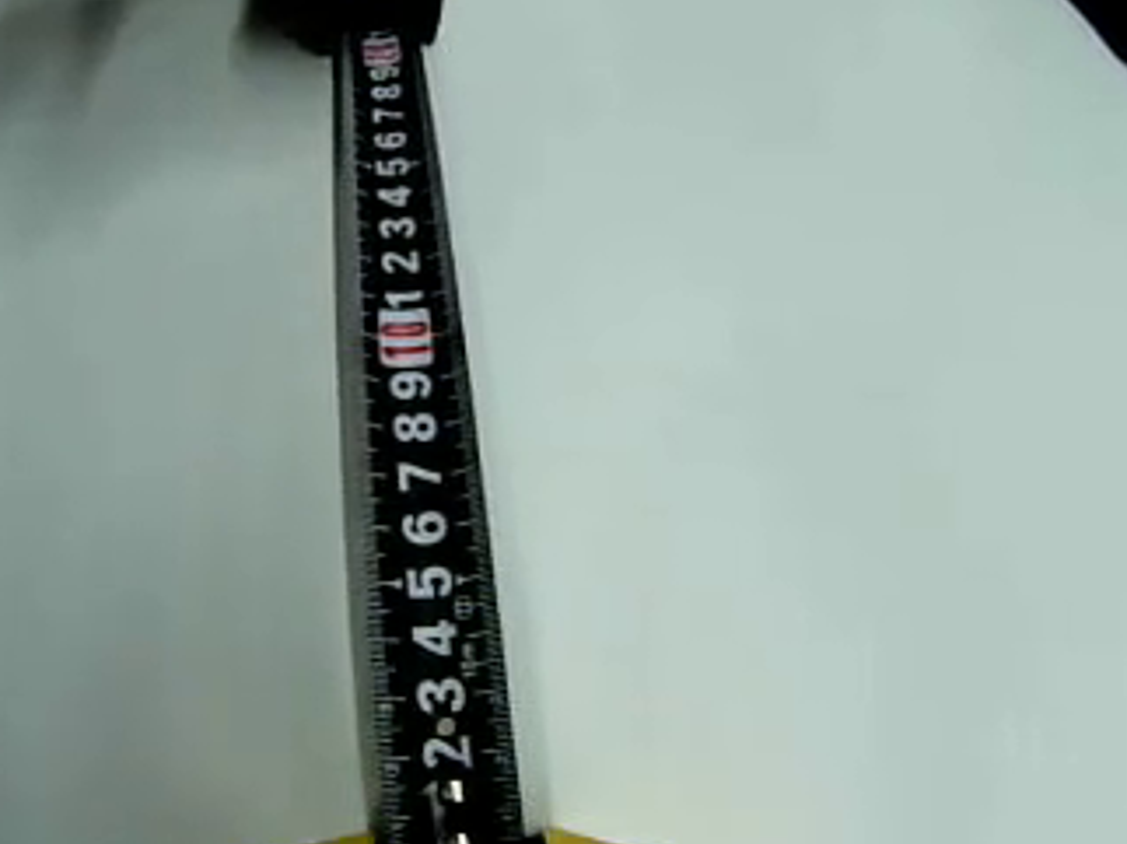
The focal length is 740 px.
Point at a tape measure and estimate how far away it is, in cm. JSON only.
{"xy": [432, 660], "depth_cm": 11.9}
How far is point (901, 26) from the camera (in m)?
0.21
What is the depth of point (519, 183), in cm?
17.5
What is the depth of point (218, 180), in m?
0.18
